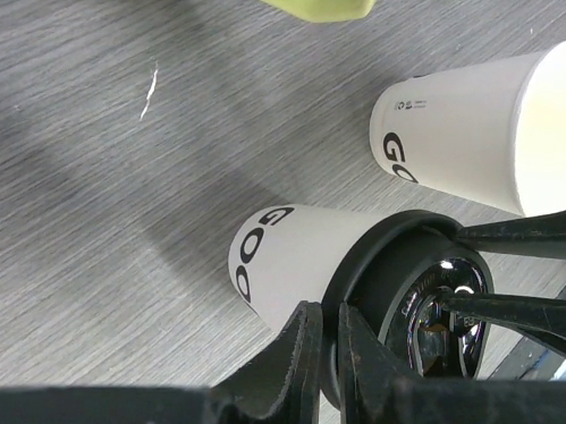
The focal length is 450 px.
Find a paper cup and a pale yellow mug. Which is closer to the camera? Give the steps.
Paper cup: at (506, 134), depth ≈ 19.3 cm
Pale yellow mug: at (311, 1), depth ≈ 16.3 cm
Comparison: 16.3 < 19.3
Answer: pale yellow mug
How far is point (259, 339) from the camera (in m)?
0.27
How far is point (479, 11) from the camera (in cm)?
31.5
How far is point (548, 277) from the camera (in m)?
0.48
